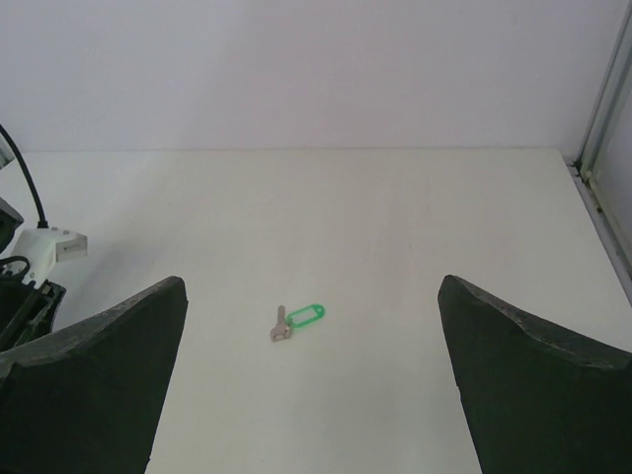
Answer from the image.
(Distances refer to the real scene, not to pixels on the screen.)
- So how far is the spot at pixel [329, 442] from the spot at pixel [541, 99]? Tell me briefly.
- Approximately 605 mm.
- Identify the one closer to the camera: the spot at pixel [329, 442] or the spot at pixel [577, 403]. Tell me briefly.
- It's the spot at pixel [577, 403].
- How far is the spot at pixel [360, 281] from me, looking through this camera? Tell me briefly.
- Approximately 541 mm.
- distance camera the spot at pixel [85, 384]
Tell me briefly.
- Around 83 mm.
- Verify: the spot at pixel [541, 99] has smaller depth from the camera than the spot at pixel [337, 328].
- No
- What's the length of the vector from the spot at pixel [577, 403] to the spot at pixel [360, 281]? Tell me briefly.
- Straight line: 470 mm.
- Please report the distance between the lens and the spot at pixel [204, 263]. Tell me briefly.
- It's roughly 601 mm from the lens.
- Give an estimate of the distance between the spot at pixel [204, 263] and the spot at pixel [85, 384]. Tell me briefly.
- Roughly 529 mm.
